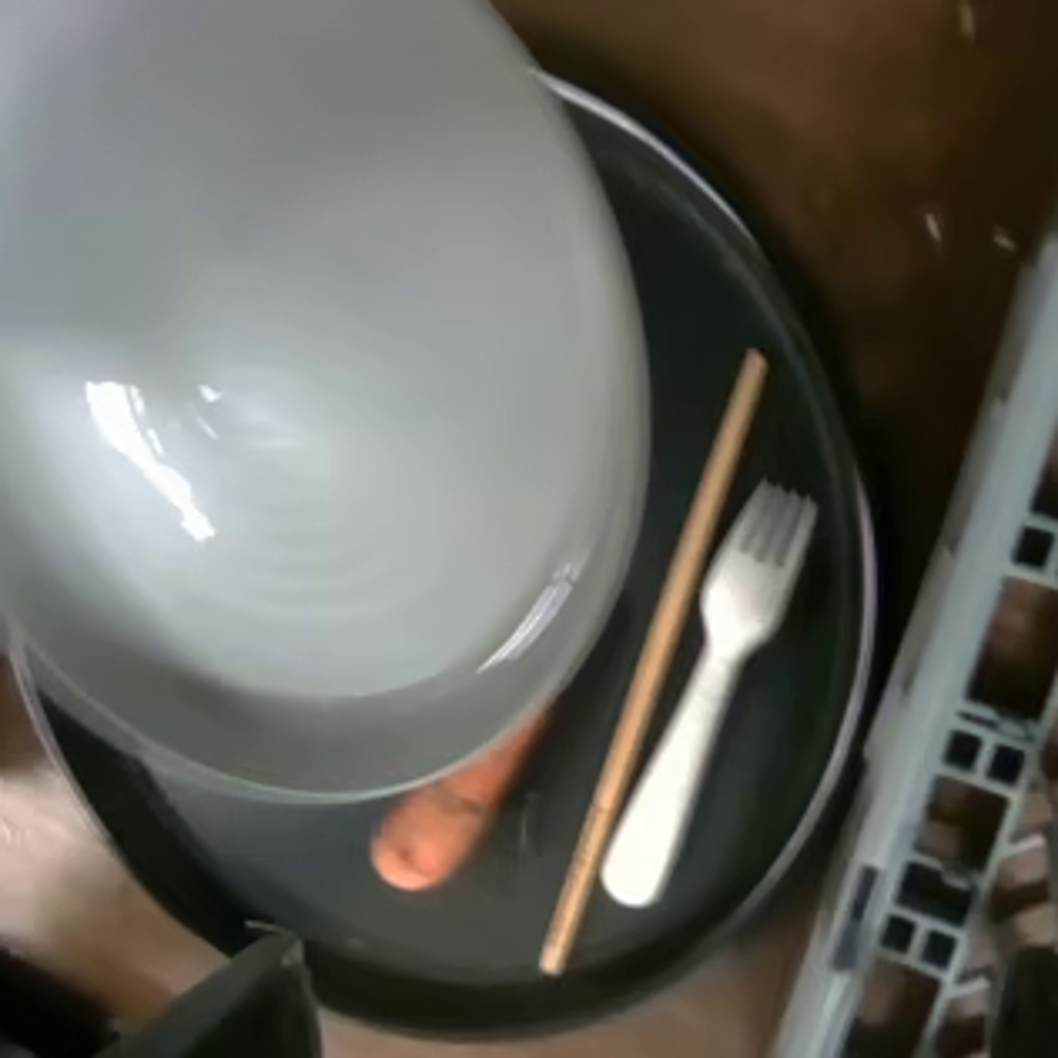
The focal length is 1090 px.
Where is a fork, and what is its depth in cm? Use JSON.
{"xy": [758, 564], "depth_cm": 35.8}
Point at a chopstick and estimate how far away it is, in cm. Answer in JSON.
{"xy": [684, 574], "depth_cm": 37.1}
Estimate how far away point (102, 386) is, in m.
0.25
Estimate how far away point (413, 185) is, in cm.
20.8
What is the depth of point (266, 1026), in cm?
8.4
